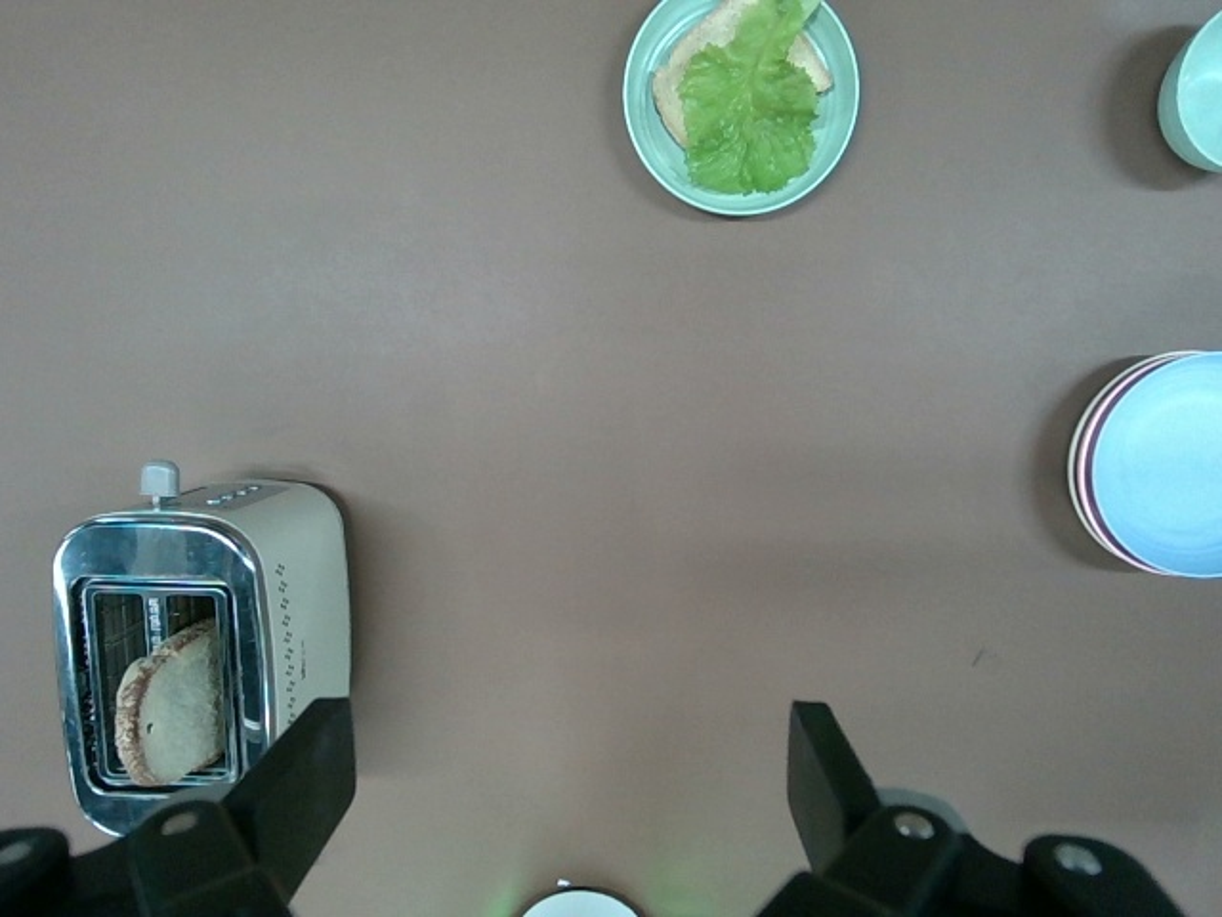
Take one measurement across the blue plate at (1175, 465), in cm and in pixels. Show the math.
Physical size ≈ 17.8 cm
Edge pixels: (1156, 369), (1156, 566)
Size in pixels = 566 - 369 = 197 px
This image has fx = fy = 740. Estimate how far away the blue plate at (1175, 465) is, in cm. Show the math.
Depth = focal length · physical size / size in pixels = 740 · 17.8 / 197 = 66.9 cm
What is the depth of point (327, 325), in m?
0.668
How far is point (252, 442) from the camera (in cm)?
68.3
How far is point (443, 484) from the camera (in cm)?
68.7
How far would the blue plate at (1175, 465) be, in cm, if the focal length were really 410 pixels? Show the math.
Depth = focal length · physical size / size in pixels = 410 · 17.8 / 197 = 37.0 cm
